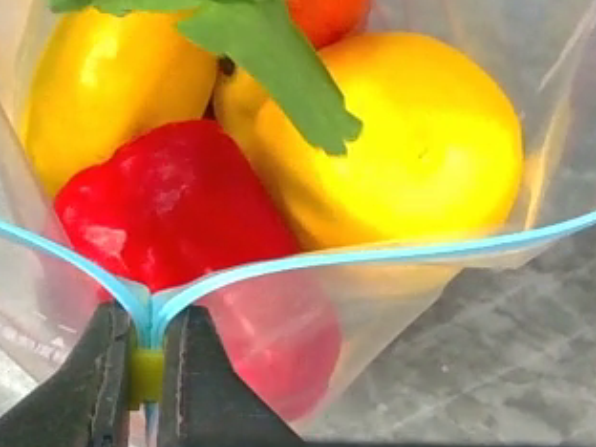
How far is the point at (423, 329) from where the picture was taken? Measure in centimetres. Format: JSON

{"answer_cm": 38.3}

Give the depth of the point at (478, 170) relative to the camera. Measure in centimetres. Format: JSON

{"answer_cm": 24.7}

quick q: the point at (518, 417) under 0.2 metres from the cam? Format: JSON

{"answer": false}

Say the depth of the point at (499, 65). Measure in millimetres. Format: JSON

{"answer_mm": 398}

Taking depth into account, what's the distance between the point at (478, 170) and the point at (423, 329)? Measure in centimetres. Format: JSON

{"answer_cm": 15.0}

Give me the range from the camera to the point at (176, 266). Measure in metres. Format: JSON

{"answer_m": 0.231}

